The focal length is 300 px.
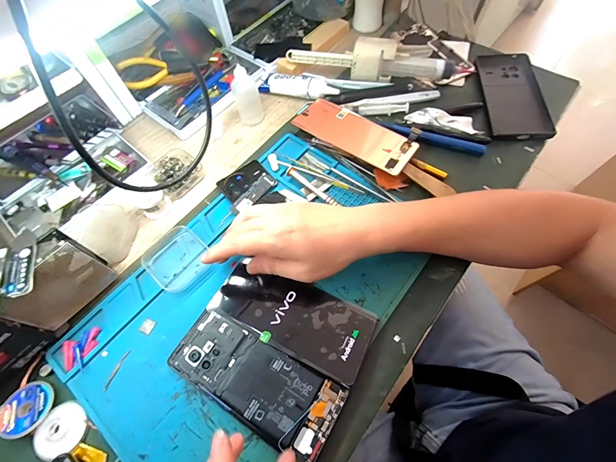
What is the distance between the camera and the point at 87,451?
0.274m

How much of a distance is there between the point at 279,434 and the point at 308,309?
110 mm

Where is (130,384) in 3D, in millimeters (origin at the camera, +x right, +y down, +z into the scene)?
(-174, 150, 298)

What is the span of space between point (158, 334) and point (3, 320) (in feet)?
0.406

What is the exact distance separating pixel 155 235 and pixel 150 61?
28.1 centimetres

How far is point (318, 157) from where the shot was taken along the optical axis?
0.411m

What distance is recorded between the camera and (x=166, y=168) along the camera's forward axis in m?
0.399

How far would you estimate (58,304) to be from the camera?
30.1cm

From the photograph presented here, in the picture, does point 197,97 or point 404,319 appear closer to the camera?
point 404,319

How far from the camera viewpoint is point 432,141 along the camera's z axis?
409 mm

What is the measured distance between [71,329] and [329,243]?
0.936ft

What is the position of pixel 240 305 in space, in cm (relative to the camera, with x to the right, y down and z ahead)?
(-7.0, 7.8, 31.7)

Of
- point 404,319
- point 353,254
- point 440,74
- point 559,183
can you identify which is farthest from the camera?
point 559,183

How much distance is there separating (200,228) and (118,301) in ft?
0.381

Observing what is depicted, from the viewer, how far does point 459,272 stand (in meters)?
0.328

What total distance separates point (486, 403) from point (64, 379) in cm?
53.9

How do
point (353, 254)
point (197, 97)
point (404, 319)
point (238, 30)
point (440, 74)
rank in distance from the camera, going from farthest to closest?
point (238, 30) > point (197, 97) > point (440, 74) > point (404, 319) > point (353, 254)

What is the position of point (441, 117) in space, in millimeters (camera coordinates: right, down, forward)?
(183, -155, 416)

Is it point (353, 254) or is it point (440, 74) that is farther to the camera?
point (440, 74)

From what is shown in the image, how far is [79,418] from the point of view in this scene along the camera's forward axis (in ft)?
0.934

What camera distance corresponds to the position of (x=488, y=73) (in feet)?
1.525

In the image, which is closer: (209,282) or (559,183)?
(209,282)

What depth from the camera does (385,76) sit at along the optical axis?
18.02 inches
